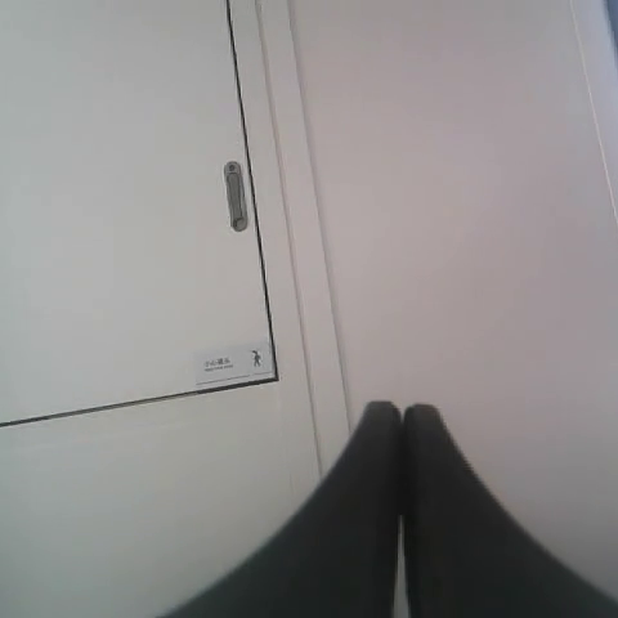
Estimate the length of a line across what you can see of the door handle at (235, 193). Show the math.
Real span ≈ 13.2 cm
Edges: (231, 161), (241, 231)
Apparent span = √((241 − 231)² + (231 − 161)²) = 71 px
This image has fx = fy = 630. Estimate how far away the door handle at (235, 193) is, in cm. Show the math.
Distance from the camera = focal length × real span ÷ apparent span = 630 × 13.2 ÷ 71 = 117.1 cm
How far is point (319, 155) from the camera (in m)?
1.164
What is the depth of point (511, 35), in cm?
118.9
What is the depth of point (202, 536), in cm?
110.7
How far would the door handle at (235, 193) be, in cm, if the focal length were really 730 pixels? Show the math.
Distance from the camera = focal length × real span ÷ apparent span = 730 × 13.2 ÷ 71 = 135.7 cm
